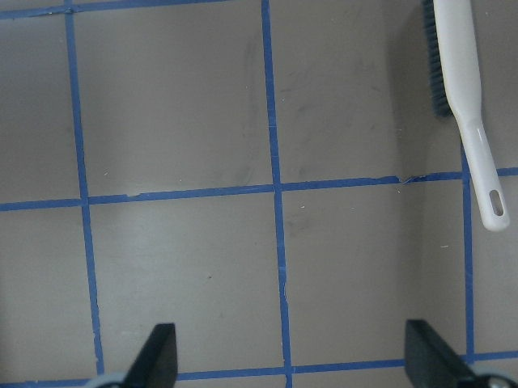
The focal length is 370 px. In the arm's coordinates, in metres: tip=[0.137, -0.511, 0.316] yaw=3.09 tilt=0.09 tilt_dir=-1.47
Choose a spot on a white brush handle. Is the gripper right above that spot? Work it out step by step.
White brush handle: at (454, 18)
Going straight down, the gripper lands at: (275, 238)
Error right in the image ≈ 0.200 m
Error up in the image ≈ 0.247 m
Image right, in the arm's axes = (cos(yaw), sin(yaw)) = (cos(3.09), sin(3.09)) = (-0.999, 0.052)
Image up, in the arm's axes = (-sin(yaw), cos(yaw)) = (-0.052, -0.999)
Move = error right × image right + error up × image up = 0.200 × (-0.999, 0.052) + 0.247 × (-0.052, -0.999) = (-0.213, -0.236) m
Goal = tip + move = (0.137, -0.511) + (-0.213, -0.236) = (-0.076, -0.747) m
Distance to move = √((-0.213)² + (-0.236)²) = 0.318 m
Lined up (within 0.02 m)? 0.318 ≥ 0.02, so no
